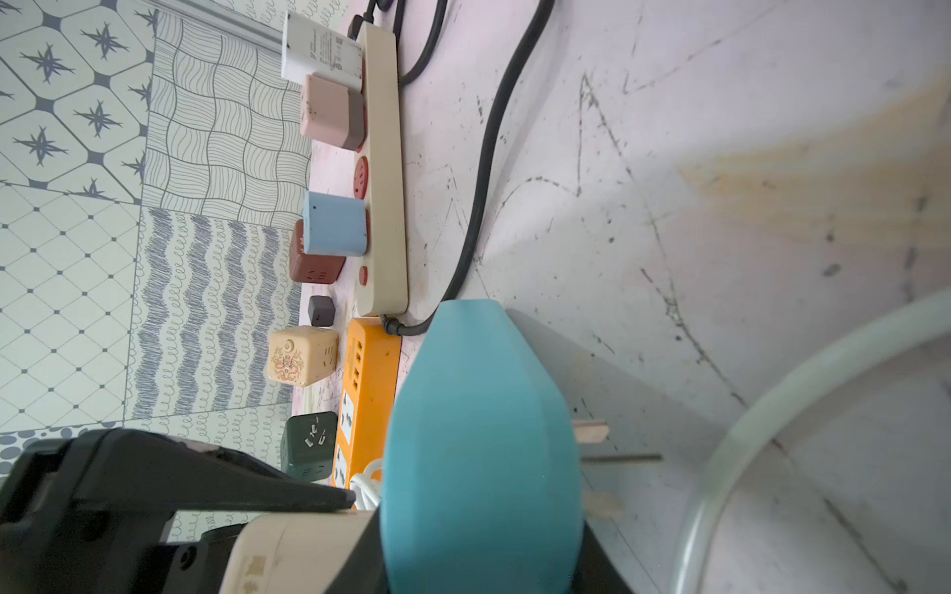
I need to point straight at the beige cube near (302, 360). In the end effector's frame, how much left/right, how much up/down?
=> 7.9 inches to the left / 6.1 inches down
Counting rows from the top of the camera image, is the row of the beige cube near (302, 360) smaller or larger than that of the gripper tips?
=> smaller
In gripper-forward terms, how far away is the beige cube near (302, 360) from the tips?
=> approx. 9.9 inches
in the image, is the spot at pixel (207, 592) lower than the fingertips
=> yes
